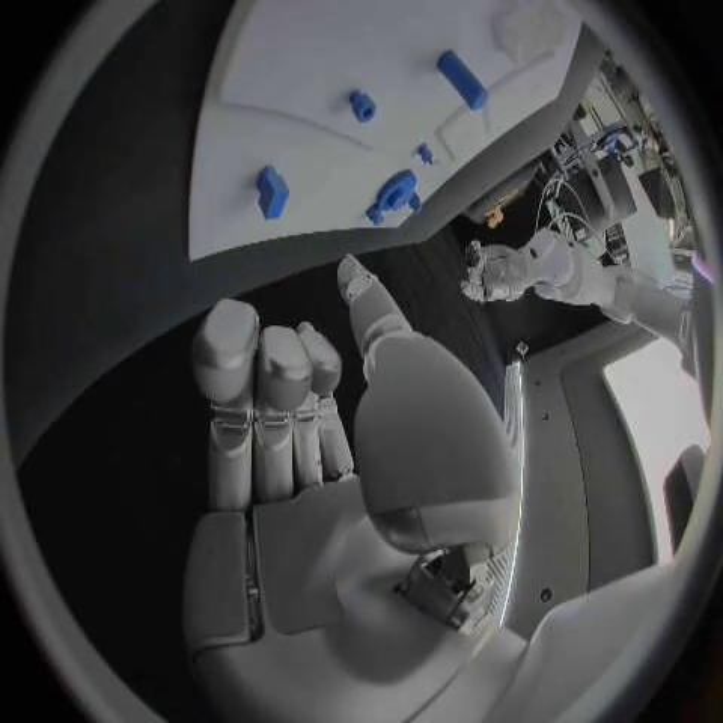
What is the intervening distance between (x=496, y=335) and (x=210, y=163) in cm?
308.3

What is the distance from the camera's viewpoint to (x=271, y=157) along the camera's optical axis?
10.6 cm

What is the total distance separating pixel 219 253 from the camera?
0.537 ft

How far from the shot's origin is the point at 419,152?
18.0 cm

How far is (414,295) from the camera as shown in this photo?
3.891 feet

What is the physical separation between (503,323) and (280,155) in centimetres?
299.7

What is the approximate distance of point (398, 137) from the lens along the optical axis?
150 mm

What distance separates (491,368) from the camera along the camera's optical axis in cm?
187.2

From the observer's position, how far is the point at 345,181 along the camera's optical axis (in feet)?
0.583

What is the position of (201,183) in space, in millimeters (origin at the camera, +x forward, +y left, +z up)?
(85, 95, 88)

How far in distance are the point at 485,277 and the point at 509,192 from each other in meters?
1.369

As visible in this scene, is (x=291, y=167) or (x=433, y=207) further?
(x=433, y=207)

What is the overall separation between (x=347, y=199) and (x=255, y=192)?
11.9 centimetres

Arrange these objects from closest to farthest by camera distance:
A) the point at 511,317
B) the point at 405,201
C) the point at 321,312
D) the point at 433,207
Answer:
the point at 405,201
the point at 433,207
the point at 321,312
the point at 511,317

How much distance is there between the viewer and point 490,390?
1.671m

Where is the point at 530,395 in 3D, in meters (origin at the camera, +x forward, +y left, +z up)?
(1.823, -2.026, -0.317)

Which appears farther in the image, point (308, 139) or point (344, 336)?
point (344, 336)

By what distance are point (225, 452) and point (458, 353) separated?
154.5cm

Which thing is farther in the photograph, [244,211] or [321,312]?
[321,312]

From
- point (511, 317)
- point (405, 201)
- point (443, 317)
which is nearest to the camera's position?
point (405, 201)

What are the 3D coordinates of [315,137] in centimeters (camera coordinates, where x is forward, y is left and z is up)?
(11.1, 2.9, 12.9)

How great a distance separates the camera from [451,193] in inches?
15.10

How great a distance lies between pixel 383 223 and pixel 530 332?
9.290ft
